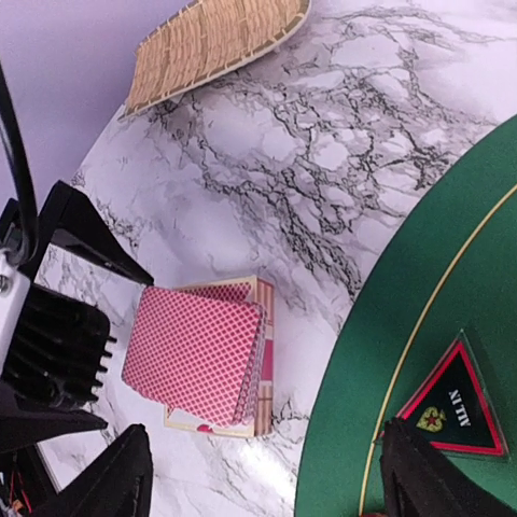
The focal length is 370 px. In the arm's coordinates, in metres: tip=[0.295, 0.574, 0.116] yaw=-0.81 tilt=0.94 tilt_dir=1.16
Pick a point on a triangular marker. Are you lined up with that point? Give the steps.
Triangular marker: at (450, 408)
Going straight down, the gripper lands at: (356, 419)
Offset right in the picture ≈ 0.049 m
Offset up in the picture ≈ 0.001 m
Picture right, in the arm's axes = (cos(yaw), sin(yaw)) = (cos(-0.81), sin(-0.81)) = (0.689, -0.724)
Picture up, in the arm's axes = (-sin(yaw), cos(yaw)) = (0.724, 0.689)
Move = offset right × picture right + offset up × picture up = 0.049 × (0.689, -0.724) + 0.001 × (0.724, 0.689) = (0.034, -0.035) m
New position = tip + move = (0.295, 0.574) + (0.034, -0.035) = (0.329, 0.539) m
Distance to move = √(0.034² + (-0.035)²) = 0.049 m
Lined up (within 0.02 m)? 0.049 ≥ 0.02, so no
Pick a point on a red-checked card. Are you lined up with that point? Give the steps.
Red-checked card: at (192, 345)
Going straight down, the gripper lands at: (356, 419)
Offset right in the picture ≈ -0.078 m
Offset up in the picture ≈ 0.041 m
Picture right, in the arm's axes = (cos(yaw), sin(yaw)) = (cos(-0.81), sin(-0.81)) = (0.689, -0.724)
Picture up, in the arm's axes = (-sin(yaw), cos(yaw)) = (0.724, 0.689)
Move = offset right × picture right + offset up × picture up = -0.078 × (0.689, -0.724) + 0.041 × (0.724, 0.689) = (-0.024, 0.085) m
New position = tip + move = (0.295, 0.574) + (-0.024, 0.085) = (0.271, 0.659) m
Distance to move = √((-0.024)² + 0.085²) = 0.088 m
Lined up (within 0.02 m)? 0.088 ≥ 0.02, so no
